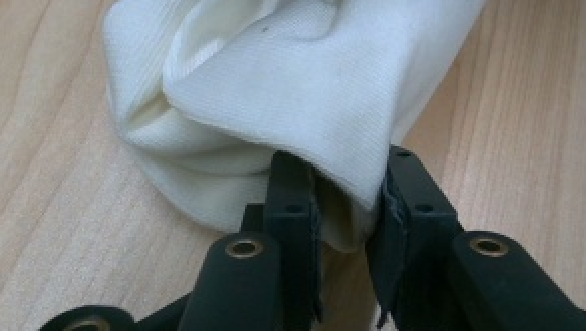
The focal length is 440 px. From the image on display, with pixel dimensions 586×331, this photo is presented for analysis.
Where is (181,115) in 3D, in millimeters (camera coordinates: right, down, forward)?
(-21, -9, 85)

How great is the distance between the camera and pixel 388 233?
75mm

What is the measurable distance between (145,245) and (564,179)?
0.377ft

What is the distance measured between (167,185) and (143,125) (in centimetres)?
1.5

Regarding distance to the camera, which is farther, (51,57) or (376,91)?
(51,57)

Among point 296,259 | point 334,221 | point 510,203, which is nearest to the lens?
point 296,259

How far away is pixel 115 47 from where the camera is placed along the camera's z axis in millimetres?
91

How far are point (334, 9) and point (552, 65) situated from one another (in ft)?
0.309

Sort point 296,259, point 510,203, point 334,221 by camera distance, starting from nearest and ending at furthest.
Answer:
1. point 296,259
2. point 334,221
3. point 510,203

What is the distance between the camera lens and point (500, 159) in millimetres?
122

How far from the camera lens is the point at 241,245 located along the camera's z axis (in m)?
0.066

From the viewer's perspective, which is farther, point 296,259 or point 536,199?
point 536,199

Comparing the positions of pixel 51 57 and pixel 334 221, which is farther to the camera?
pixel 51 57

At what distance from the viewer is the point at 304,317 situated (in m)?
0.070

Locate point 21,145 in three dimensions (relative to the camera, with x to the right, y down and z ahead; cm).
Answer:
(-7.3, -0.5, 12.0)

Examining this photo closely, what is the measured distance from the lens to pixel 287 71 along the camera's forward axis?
75 mm

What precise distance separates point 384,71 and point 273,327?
48mm

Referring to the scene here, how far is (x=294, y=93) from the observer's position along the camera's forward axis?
0.244ft

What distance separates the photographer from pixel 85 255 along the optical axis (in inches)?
4.18

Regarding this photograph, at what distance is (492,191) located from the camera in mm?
117

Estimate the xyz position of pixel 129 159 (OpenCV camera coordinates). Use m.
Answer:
(-0.044, -0.001, 0.119)

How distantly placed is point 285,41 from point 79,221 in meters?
0.071

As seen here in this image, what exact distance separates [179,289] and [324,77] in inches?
2.42
